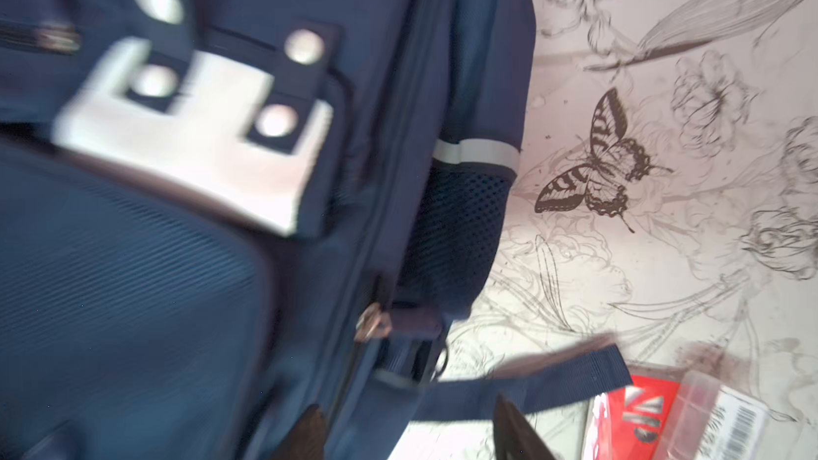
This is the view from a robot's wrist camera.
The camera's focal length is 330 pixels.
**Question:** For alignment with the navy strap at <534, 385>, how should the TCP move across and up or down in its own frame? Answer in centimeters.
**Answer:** right 8.0 centimeters, down 8.8 centimeters

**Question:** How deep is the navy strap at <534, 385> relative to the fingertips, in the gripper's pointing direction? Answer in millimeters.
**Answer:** 90 millimeters

